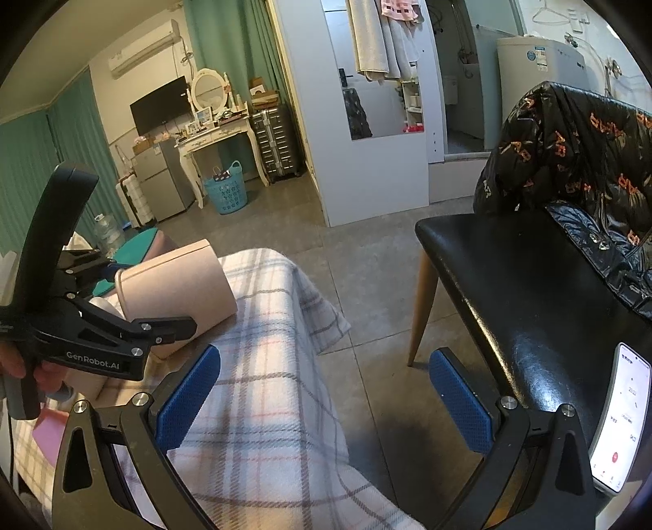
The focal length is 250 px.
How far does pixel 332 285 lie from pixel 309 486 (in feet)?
2.963

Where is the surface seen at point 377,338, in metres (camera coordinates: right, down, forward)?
(0.162, 0.205, 0.772)

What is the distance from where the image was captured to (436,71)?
87.6cm

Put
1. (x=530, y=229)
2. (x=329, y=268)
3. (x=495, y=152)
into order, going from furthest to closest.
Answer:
(x=329, y=268)
(x=495, y=152)
(x=530, y=229)

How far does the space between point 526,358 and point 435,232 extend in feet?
0.778

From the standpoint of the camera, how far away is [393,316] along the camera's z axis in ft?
2.713

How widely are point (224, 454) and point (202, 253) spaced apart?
151 mm

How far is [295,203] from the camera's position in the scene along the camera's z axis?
1.736 metres

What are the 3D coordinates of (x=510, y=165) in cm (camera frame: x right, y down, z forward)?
(37.5, -22.1, 37.5)

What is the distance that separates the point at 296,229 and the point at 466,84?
6.842ft

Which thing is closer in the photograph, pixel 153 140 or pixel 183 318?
pixel 183 318

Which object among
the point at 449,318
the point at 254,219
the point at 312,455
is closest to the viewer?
the point at 312,455

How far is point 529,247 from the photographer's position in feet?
0.969

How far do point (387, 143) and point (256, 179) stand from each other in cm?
170.3

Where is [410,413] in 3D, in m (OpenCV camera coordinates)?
(0.222, 0.366, 0.565)

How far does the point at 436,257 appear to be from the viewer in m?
0.335

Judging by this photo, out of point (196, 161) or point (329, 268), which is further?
point (196, 161)

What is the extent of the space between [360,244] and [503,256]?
2.962 ft

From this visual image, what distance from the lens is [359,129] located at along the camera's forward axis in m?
1.062

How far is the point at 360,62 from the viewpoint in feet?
2.688

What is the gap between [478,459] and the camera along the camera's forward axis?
41.3 cm

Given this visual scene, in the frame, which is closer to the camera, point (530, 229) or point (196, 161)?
point (530, 229)

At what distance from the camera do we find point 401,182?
1.246 meters
